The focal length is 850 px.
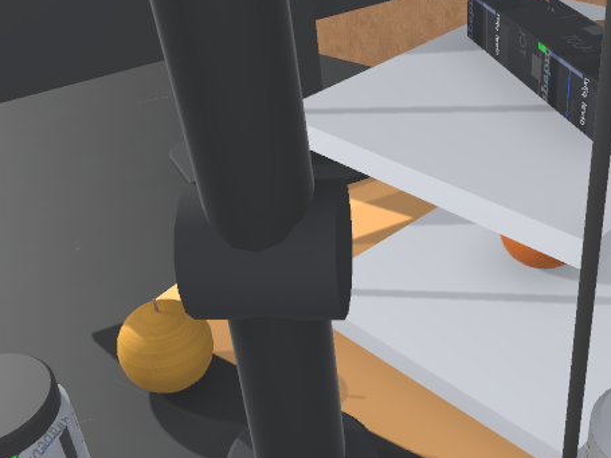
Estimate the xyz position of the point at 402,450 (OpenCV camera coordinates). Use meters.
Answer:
(0.060, 0.138, 0.528)

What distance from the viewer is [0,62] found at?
0.700 meters

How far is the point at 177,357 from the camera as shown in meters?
0.560

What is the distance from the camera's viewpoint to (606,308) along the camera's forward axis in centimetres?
59.3

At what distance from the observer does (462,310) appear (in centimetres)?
60.6

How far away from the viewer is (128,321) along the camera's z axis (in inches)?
22.68

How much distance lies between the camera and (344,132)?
531 mm

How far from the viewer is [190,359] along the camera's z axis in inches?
22.23

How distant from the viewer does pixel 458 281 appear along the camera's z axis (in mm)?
636

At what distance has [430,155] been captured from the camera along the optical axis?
49.5 centimetres

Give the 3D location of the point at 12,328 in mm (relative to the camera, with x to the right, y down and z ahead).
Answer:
(-233, 79, 675)

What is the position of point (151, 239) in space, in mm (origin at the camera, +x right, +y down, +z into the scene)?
(-139, 10, 765)
